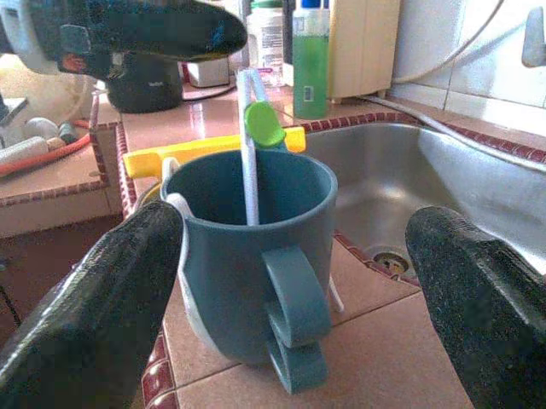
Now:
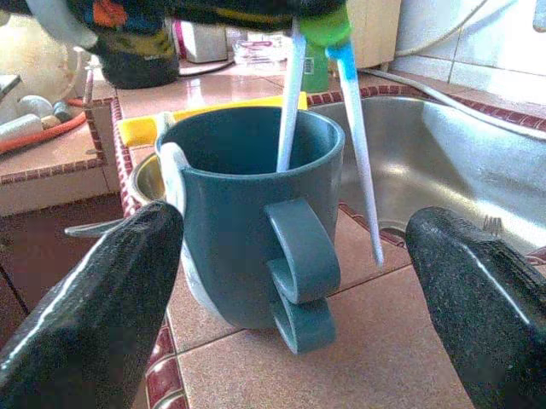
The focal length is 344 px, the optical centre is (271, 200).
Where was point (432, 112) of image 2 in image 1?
[428, 139]
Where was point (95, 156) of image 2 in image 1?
[98, 178]
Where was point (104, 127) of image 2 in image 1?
[108, 151]
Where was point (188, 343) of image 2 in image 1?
[187, 377]
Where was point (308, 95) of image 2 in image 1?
[307, 122]
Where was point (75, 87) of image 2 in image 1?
[81, 108]
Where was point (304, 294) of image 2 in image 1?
[297, 339]
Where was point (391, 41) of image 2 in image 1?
[387, 70]
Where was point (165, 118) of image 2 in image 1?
[171, 164]
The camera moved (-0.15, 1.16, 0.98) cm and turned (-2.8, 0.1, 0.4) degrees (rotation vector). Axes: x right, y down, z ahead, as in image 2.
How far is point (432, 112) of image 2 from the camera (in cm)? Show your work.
Match in image 1: (428, 139)
Lens distortion: small
Corrected for the turn = (428, 139) rotated by (2.8, -0.1, -0.4) degrees = (428, 120)
Parallax in y = 120 − 112 = 8 px, too small to triangulate
Depth by eye ≈ 53.3 cm
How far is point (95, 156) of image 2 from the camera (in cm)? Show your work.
Match in image 1: (98, 178)
Lens distortion: small
Corrected for the turn = (98, 178) rotated by (2.8, -0.1, -0.4) degrees = (96, 162)
Parallax in y = 162 − 156 = 6 px, too small to triangulate
Depth by eye ≈ 65.9 cm
